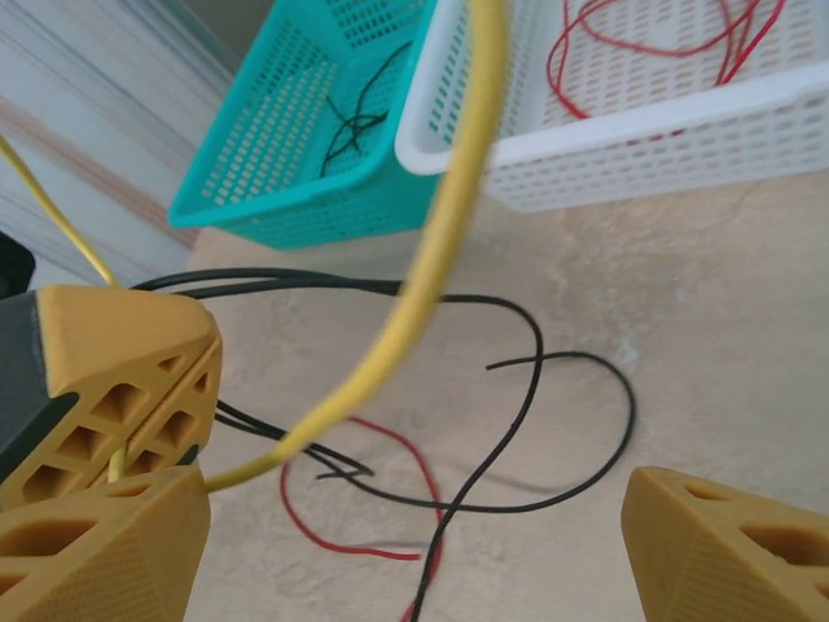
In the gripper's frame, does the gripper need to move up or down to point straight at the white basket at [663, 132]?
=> up
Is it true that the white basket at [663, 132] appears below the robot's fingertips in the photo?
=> no
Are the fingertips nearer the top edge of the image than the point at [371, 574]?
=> yes
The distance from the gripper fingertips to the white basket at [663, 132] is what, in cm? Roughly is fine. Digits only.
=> 20
